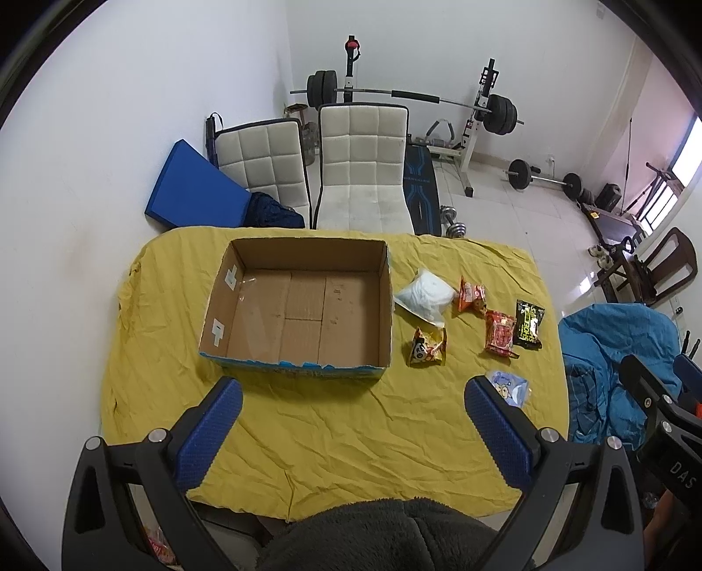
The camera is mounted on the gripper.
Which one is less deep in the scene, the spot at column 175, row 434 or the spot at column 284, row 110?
spot at column 175, row 434

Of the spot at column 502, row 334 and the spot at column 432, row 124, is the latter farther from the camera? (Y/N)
Y.

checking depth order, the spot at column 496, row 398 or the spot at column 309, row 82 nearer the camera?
spot at column 496, row 398

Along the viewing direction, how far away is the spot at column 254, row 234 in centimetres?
64

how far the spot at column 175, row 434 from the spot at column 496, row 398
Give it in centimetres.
12

